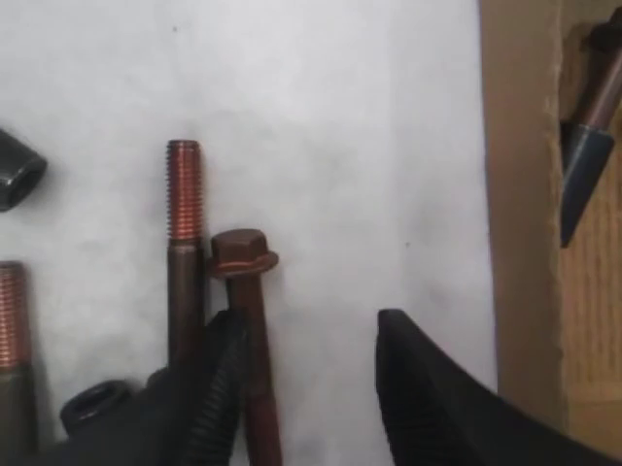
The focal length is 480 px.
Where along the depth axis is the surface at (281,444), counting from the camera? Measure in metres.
0.149 m.
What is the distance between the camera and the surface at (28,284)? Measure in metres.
0.131 m.
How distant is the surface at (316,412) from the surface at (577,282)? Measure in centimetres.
9.4 cm.
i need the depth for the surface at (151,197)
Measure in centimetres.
13.4 cm.
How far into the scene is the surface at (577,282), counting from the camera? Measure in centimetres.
15.7 cm.
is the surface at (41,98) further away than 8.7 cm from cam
Yes.
